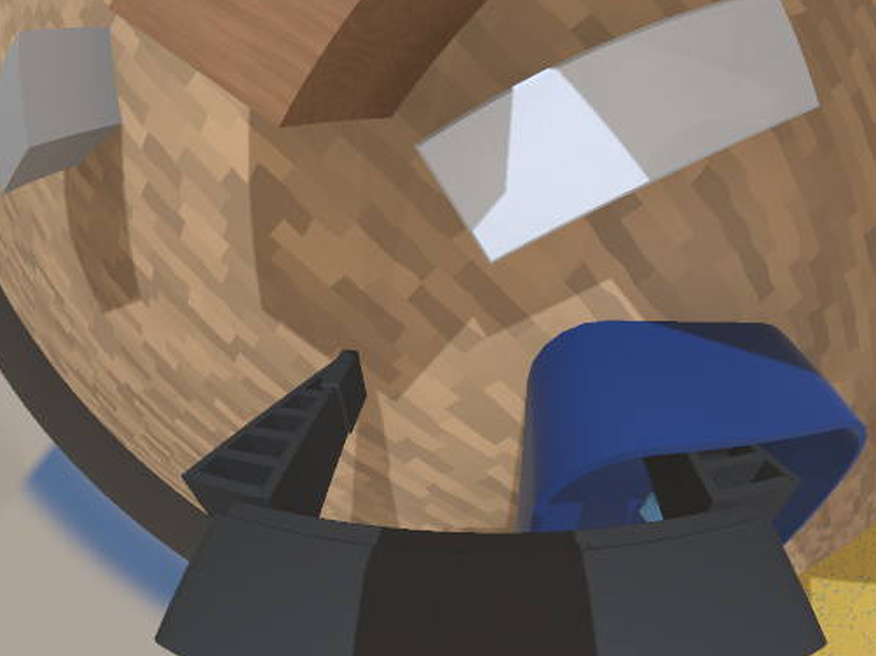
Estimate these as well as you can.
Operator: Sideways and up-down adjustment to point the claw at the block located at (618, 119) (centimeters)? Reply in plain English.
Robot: Adjust 3.0 centimetres to the right and 8.3 centimetres up.
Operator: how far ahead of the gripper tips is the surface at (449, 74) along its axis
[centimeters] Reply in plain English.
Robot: About 0.8 centimetres.
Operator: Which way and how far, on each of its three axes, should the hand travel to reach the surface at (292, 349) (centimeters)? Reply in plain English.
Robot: 8.2 centimetres to the left, 0.0 centimetres up and 1.5 centimetres forward to reach the surface at (292, 349).
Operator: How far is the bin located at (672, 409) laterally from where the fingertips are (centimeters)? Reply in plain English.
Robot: From here, 4.7 centimetres to the right.
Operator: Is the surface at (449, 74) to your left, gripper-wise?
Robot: Yes
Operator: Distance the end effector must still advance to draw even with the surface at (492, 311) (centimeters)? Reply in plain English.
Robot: About 1.1 centimetres along the axis.
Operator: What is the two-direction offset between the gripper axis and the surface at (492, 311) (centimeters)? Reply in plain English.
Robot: Correction is 0.0 centimetres to the right and 2.0 centimetres up.
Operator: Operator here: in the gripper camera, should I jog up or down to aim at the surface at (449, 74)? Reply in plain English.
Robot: Up, in its own frame.
